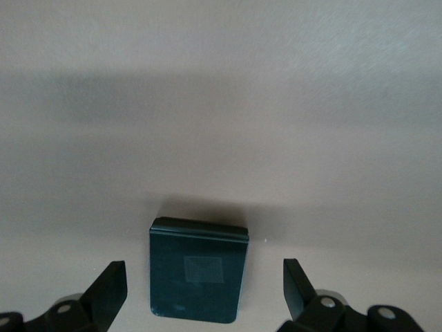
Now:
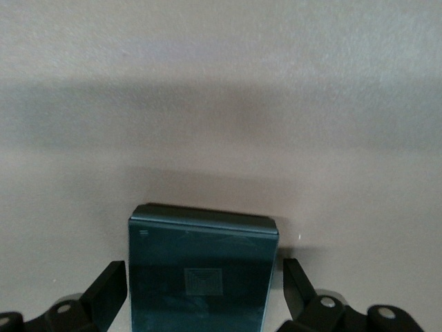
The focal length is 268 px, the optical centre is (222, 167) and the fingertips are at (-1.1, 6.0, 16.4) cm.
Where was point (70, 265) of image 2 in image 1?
[106, 258]
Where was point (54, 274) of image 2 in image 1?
[94, 264]
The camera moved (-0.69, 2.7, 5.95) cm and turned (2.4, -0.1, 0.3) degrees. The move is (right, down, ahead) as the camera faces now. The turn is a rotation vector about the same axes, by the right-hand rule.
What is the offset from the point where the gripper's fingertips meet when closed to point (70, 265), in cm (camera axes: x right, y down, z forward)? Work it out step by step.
Same point in image 1: (106, 258)
Lens distortion: small
With the camera's turn undone = (106, 258) rotated by (-2.4, 0.1, -0.3) degrees = (105, 271)
Disparity in x = 105 - 70 = 35 px
Pixels from centre = 105 - 222 = -117 px
Depth = (focal length × move right - pixels from centre × move ahead) / disparity = (268 × (-0.69) - (-117) × 5.95) / 35 = (-184.92 - (-696.15)) / 35 = 511.23 / 35 = 14.6 cm
Right of the camera = (x - centre x) × depth / focal length = (70 - 222) × 14.6 / 268 = -8.3 cm
Down from the camera = (y - centre y) × depth / focal length = (265 - 167) × 14.6 / 268 = 5.3 cm
Offset = (right, down, depth) - fingertips = (-8.3, 5.3, 14.6) - (-1.1, 6.0, 16.4) = (-7.2, -0.7, -1.8) cm
Between the fingers? no
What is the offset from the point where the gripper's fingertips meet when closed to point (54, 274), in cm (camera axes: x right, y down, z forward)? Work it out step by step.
Same point in image 1: (94, 264)
Lens distortion: small
With the camera's turn undone = (94, 264) rotated by (-2.4, 0.1, -0.3) degrees = (93, 277)
Disparity in x = 93 - 54 = 39 px
Pixels from centre = 93 - 222 = -129 px
Depth = (focal length × move right - pixels from centre × move ahead) / disparity = (268 × (-0.69) - (-129) × 5.95) / 39 = (-184.92 - (-767.55)) / 39 = 582.63 / 39 = 14.9 cm
Right of the camera = (x - centre x) × depth / focal length = (54 - 222) × 14.9 / 268 = -9.3 cm
Down from the camera = (y - centre y) × depth / focal length = (274 - 167) × 14.9 / 268 = 5.9 cm
Offset = (right, down, depth) - fingertips = (-9.3, 5.9, 14.9) - (-1.1, 6.0, 16.4) = (-8.2, -0.1, -1.5) cm
Between the fingers? no
